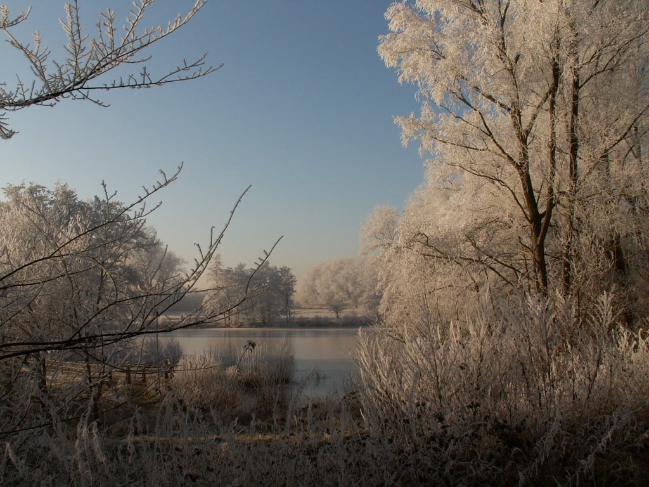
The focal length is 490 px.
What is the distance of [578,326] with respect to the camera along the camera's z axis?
6.10m

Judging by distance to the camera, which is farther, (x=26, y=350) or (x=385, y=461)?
(x=385, y=461)

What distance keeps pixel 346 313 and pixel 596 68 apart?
120 ft

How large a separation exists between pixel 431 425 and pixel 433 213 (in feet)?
37.4

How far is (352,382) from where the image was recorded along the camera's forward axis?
9.60 meters

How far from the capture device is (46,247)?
307 centimetres

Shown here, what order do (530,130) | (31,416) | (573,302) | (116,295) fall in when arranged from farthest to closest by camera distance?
(530,130), (573,302), (31,416), (116,295)

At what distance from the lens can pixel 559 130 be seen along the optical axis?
34.0 ft

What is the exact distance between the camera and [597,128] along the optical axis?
10344 mm

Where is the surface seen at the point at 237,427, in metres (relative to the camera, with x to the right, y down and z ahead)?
(-1.46, 3.11, 8.24)

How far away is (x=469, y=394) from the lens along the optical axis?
461 cm

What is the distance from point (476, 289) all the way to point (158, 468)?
8.93 meters

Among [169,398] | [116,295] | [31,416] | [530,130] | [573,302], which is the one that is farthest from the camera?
[530,130]

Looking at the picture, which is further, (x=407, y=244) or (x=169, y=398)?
(x=407, y=244)

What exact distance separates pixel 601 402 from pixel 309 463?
3468 mm

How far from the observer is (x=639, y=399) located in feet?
18.3

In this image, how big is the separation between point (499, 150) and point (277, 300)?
31841 millimetres

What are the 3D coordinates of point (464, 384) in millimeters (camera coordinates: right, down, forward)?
(1312, 1318, 4559)

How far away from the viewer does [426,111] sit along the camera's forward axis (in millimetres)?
10594

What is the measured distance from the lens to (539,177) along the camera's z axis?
11555mm

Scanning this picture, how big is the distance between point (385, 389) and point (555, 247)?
8.44 m

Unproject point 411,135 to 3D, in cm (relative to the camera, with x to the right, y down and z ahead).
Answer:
(190, -236, 1063)

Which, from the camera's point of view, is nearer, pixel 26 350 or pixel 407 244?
pixel 26 350
